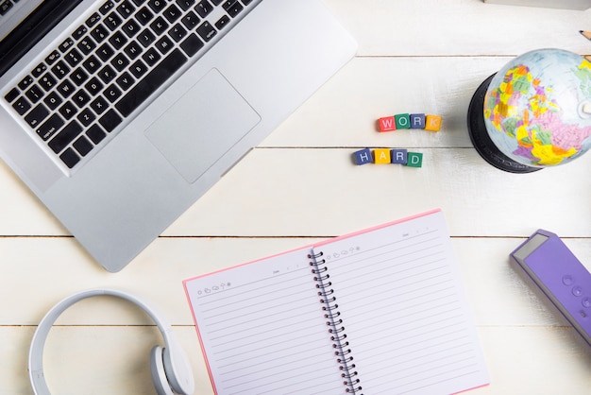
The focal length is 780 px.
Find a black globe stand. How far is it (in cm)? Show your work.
Location: (485, 138)
Opposite edges: (472, 96), (510, 172)
Apparent size = √((510 − 472)² + (172 − 96)²) = 85 px
True size ≈ 9.3 cm
Distance from the camera = focal length × true size / apparent size = 780 × 9.3 / 85 = 85.3 cm
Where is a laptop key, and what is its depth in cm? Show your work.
Location: (151, 82)
Opposite edges: (119, 111), (182, 53)
Apparent size = √((182 − 119)² + (111 − 53)²) = 86 px
True size ≈ 9.2 cm
Distance from the camera = focal length × true size / apparent size = 780 × 9.2 / 86 = 83.4 cm
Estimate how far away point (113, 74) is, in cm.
82.6
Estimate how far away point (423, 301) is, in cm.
88.0
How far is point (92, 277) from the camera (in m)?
0.87
